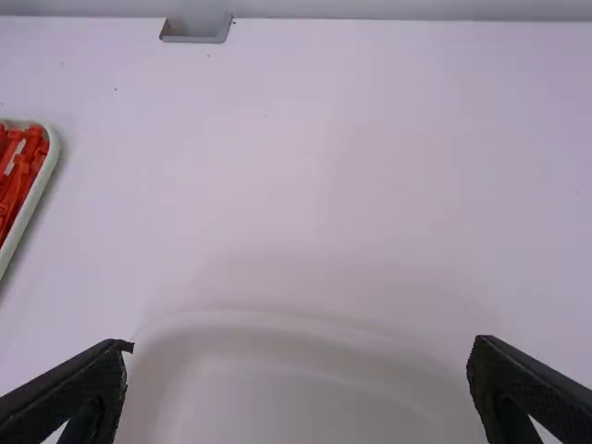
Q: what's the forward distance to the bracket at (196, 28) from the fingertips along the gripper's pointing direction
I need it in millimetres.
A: Roughly 319 millimetres ahead of the tips.
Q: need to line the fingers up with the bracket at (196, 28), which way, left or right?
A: Left.
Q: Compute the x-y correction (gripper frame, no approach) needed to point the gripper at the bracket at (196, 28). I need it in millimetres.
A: It's 98 millimetres to the left and 93 millimetres up.
